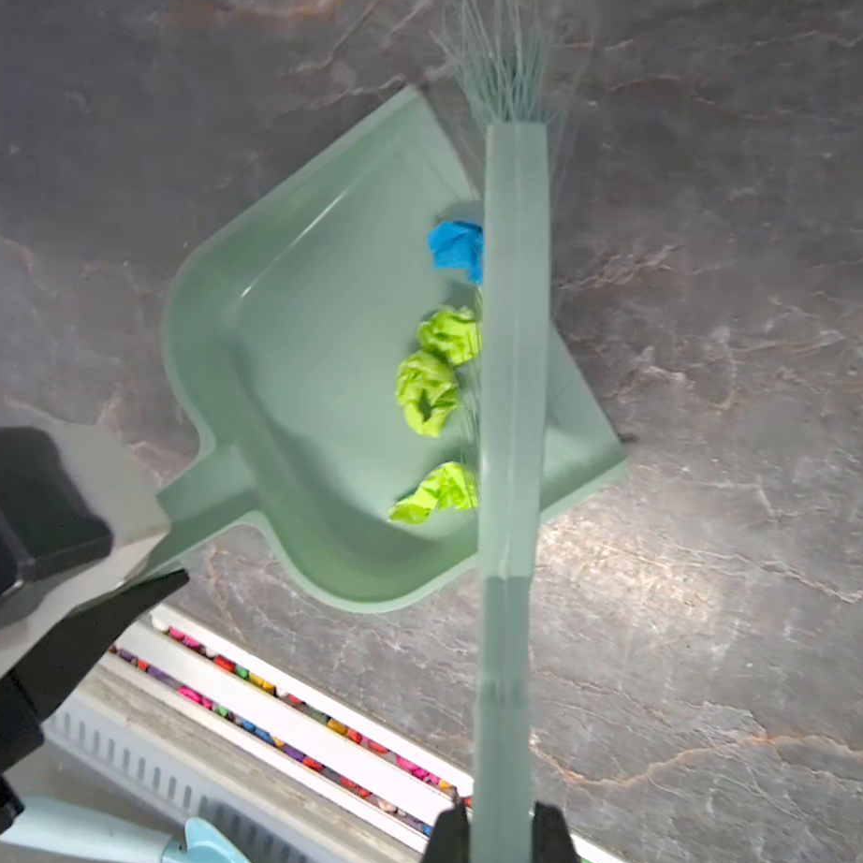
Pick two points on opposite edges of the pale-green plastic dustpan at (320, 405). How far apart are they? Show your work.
Real size ≈ 15.6 cm
Opposite edges: (310, 594), (336, 142)
Size in the image = √((336 − 310)² + (594 − 142)²) = 453 px
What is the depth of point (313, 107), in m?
0.235
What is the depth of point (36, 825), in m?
0.361
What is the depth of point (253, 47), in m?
0.235
